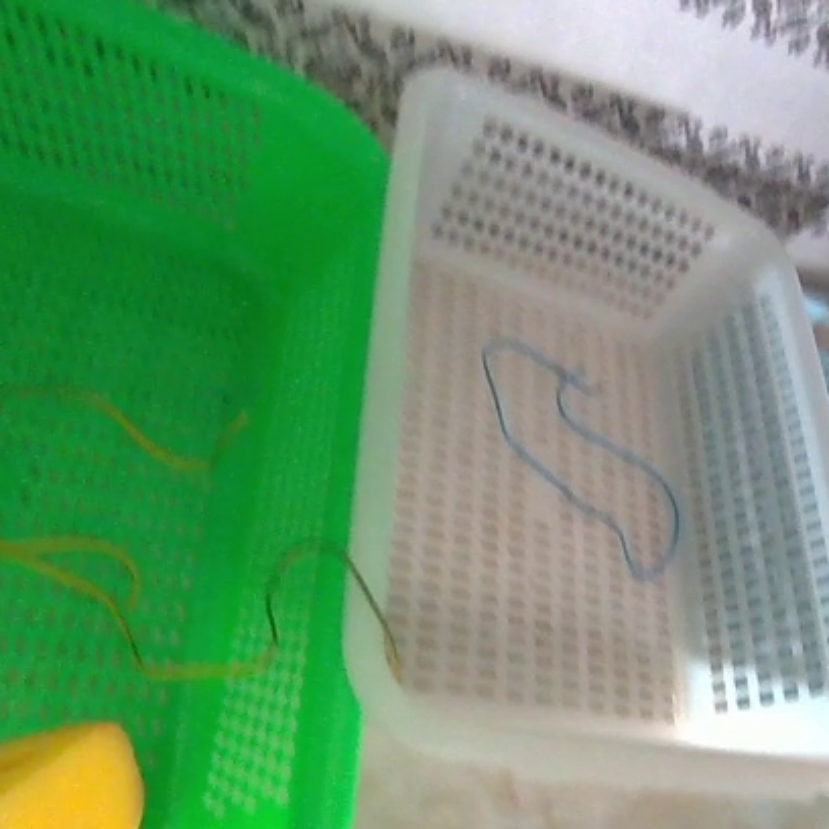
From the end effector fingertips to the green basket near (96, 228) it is 0.39 metres.
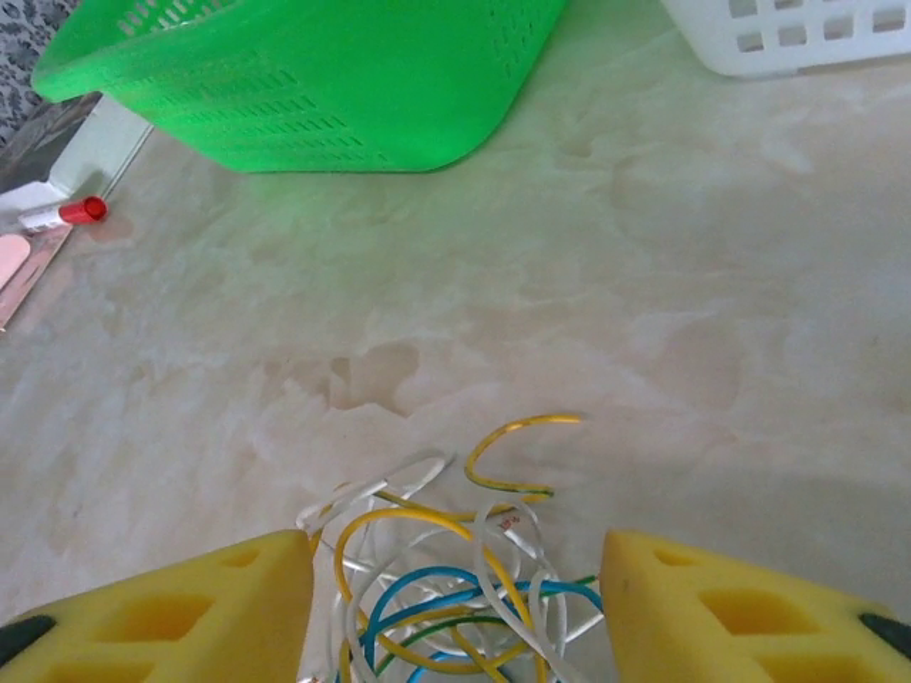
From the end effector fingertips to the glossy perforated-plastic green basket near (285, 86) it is 0.16 metres.
